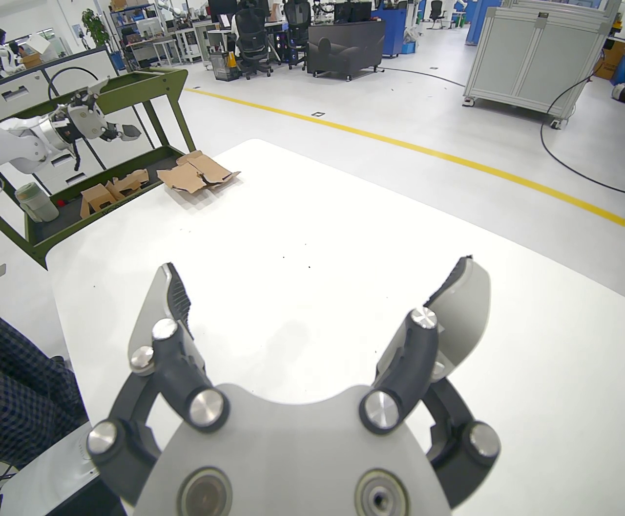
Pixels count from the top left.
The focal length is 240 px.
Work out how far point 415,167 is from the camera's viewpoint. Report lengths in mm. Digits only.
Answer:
1680
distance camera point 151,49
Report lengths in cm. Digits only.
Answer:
413.5
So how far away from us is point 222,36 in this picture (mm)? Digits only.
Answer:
3483
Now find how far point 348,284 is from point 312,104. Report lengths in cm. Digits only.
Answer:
295.5
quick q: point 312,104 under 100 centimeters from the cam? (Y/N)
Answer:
N
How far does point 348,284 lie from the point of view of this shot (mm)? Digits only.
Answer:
352
